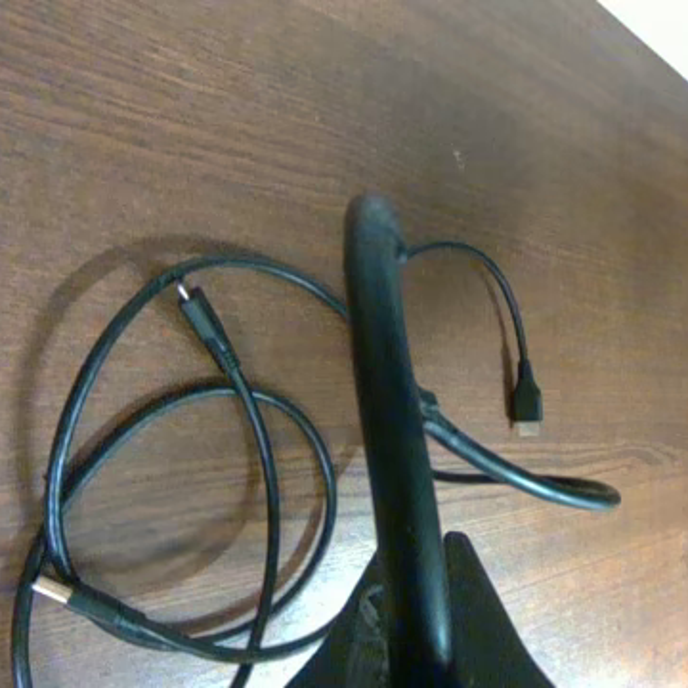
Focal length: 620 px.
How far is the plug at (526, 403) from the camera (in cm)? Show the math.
True size ≈ 5.6 cm
Edge pixels: (526, 360), (526, 436)
Size in pixels = 436 − 360 = 76 px
Distance from the camera = focal length × true size ÷ size in pixels = 620 × 5.6 ÷ 76 = 45.7 cm
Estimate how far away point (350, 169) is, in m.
0.347
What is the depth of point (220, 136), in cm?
29.2
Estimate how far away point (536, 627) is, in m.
0.455
